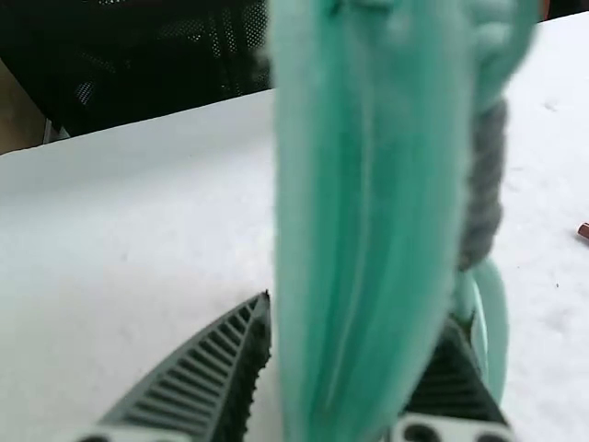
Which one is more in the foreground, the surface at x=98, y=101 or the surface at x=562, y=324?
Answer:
surface at x=562, y=324
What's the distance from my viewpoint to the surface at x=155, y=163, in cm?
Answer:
39.2
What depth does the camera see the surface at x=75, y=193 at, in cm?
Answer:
37.1
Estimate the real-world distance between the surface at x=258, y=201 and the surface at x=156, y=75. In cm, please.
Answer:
29.0
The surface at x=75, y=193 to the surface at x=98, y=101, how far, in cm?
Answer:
23.1
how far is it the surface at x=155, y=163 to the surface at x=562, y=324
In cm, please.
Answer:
34.4
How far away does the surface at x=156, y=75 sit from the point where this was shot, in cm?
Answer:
52.8
